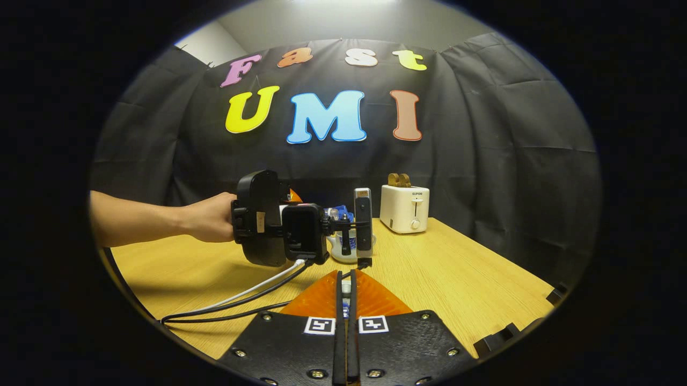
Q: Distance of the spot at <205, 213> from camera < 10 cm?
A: no
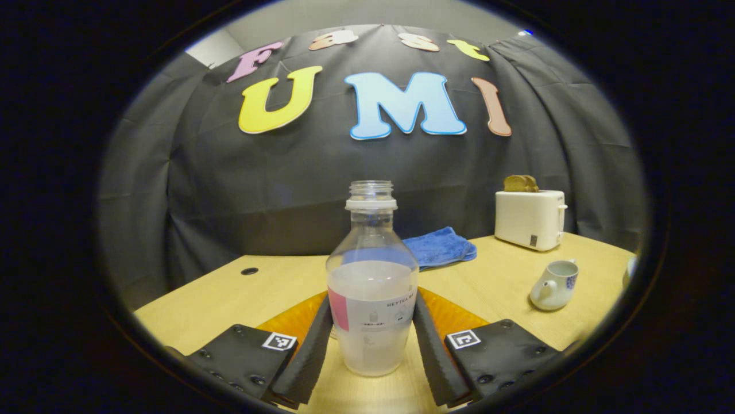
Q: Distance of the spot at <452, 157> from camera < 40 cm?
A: no
